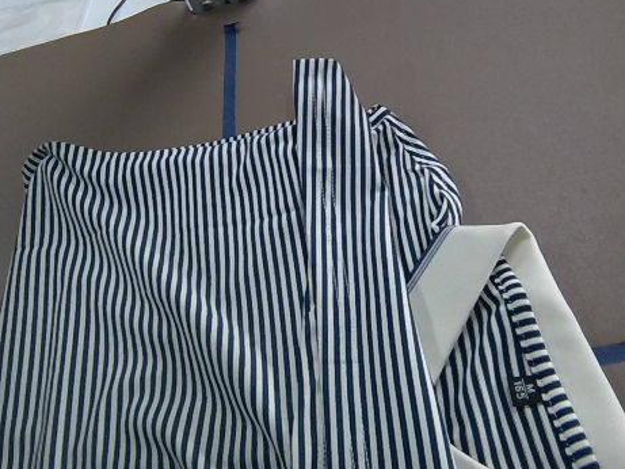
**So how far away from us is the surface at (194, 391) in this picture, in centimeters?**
34.8 centimeters.

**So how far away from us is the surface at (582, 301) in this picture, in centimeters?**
31.9 centimeters.

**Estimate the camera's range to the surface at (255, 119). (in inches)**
18.4 inches.

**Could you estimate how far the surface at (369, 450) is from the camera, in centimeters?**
29.2 centimeters.

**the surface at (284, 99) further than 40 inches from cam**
No.

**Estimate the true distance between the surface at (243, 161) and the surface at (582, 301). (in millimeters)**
234 millimeters.

